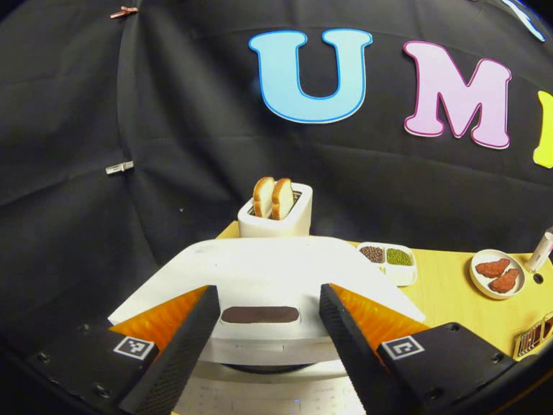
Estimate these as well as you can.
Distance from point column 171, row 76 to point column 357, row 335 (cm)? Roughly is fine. 80 centimeters
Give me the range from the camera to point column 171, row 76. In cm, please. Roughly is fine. 56 centimeters
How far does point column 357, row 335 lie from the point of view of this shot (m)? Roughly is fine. 0.09 meters
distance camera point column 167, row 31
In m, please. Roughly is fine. 0.47 meters
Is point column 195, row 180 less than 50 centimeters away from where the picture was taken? no
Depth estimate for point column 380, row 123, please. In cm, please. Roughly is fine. 50 centimeters
